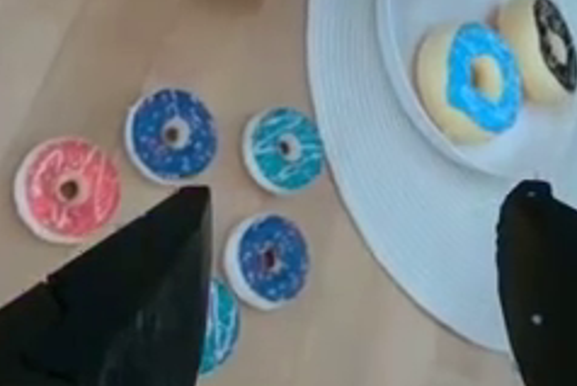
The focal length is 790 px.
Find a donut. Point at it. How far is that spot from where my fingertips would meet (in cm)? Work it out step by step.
Where the fingertips would meet: pixel (356, 215), depth ≈ 11.0 cm
Donut: pixel (466, 66), depth ≈ 51.3 cm
Ahead = object depth - fingertip depth = 51.3 - 11.0 = 40.3 cm
Right of the fingertips ≈ 10.9 cm
Down from the fingertips ≈ -2.6 cm
Total distance = sqrt(ahead^2 + right^2 + down^2) = sqrt(40.3^2 + 10.9^2 + (-2.6)^2) = 41.8 cm
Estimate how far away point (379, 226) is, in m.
0.47
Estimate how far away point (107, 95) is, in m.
0.40
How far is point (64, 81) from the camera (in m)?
0.39
